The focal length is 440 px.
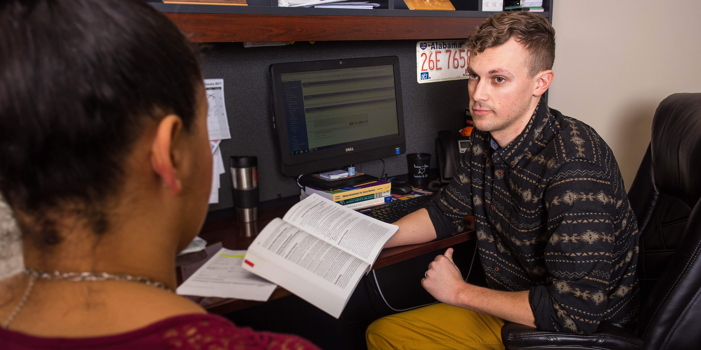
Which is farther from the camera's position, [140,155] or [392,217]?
[392,217]

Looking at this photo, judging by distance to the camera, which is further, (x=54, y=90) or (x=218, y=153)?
(x=218, y=153)

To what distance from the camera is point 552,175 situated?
99 centimetres

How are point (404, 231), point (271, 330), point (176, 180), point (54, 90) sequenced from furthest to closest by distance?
point (271, 330) → point (404, 231) → point (176, 180) → point (54, 90)

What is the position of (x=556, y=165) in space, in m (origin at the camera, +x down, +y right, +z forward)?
(-0.02, 0.46, 0.98)

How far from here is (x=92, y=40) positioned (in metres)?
0.35

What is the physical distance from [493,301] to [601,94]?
1038 millimetres

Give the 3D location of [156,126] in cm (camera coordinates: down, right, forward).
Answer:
(-4, -18, 40)

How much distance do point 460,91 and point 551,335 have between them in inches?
45.4

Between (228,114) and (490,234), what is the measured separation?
0.87 meters

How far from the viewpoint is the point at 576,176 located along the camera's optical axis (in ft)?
3.11

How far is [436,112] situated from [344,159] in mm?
524

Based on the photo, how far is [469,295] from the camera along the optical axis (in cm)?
104

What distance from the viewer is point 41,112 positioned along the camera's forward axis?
0.34 meters

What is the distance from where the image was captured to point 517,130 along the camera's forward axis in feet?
3.71

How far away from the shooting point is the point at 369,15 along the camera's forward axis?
1.30 meters

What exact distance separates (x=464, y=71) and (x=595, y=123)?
54 cm

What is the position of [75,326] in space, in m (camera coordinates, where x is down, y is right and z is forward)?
(0.13, -0.24, 0.39)

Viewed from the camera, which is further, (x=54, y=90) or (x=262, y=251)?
(x=262, y=251)

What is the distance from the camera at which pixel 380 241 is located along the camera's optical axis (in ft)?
3.40

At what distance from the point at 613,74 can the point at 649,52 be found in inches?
5.3

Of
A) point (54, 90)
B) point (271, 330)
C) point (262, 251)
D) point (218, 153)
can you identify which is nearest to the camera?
point (54, 90)

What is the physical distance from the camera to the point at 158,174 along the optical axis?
0.41 metres
